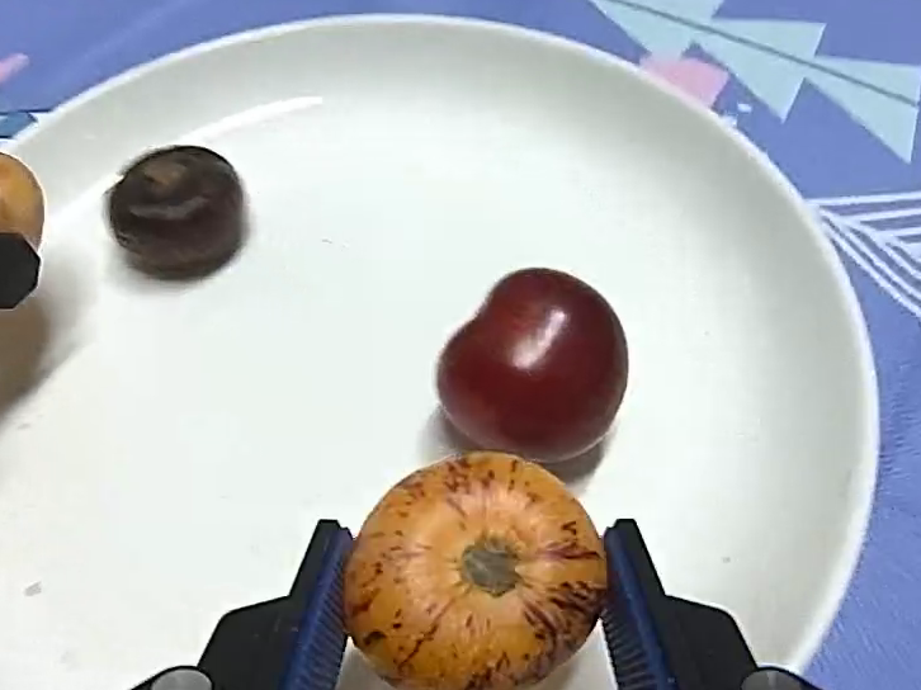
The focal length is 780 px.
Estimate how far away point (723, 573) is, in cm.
14.4
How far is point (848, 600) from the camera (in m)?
0.15
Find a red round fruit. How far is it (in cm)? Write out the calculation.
Location: (530, 377)
Opposite edges: (473, 316), (608, 428)
Span in the image = √((608 - 473)² + (428 - 316)²) = 175 px
Actual span ≈ 3.5 cm
Depth = focal length · actual span / span in the image = 780 · 3.5 / 175 = 15.6 cm
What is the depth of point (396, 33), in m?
0.24
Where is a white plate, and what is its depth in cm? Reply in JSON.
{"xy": [51, 486], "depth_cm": 17.0}
